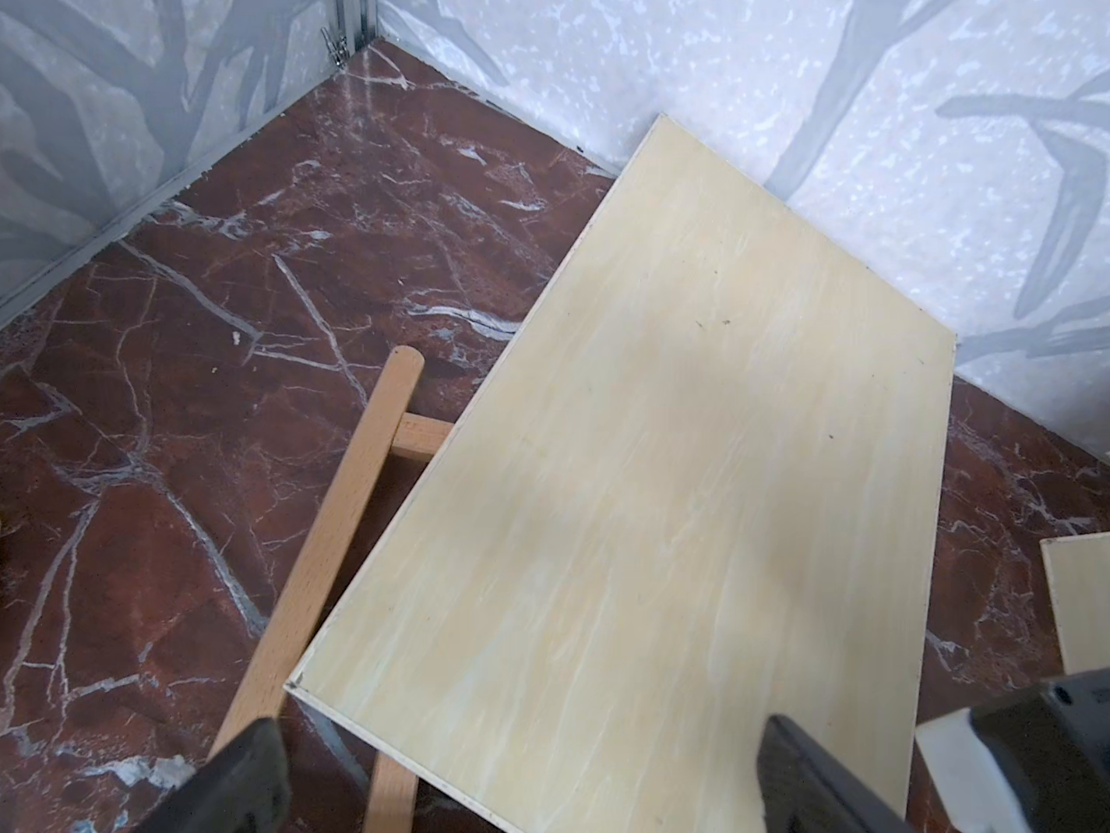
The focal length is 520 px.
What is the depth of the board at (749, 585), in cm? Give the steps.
Physical size ≈ 29.7 cm
Edge pixels: (472, 401), (916, 695)
Apparent size = √((916 − 472)² + (695 − 401)²) = 533 px
Depth = focal length × physical size / apparent size = 520 × 29.7 / 533 = 29.0 cm
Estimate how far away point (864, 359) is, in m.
0.39
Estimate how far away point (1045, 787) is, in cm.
13.2
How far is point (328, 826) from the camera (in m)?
0.23
